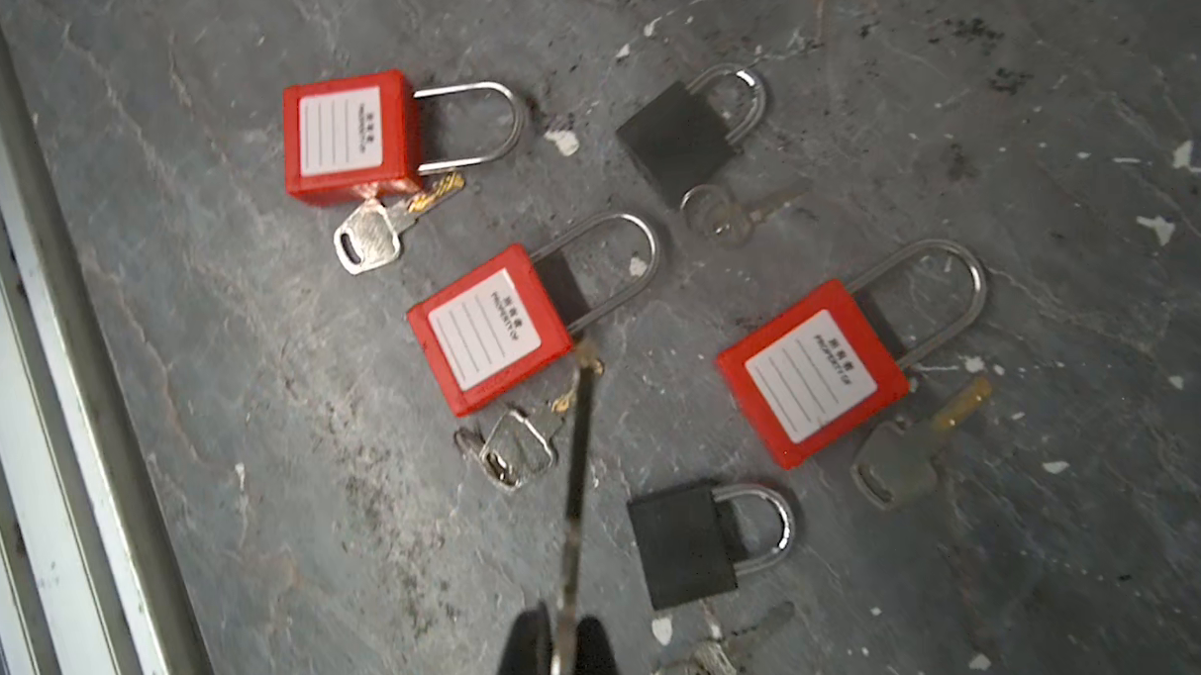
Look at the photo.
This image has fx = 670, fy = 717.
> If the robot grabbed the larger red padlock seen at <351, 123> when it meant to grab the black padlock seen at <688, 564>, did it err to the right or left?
left
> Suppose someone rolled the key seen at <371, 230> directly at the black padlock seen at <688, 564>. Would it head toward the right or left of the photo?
right
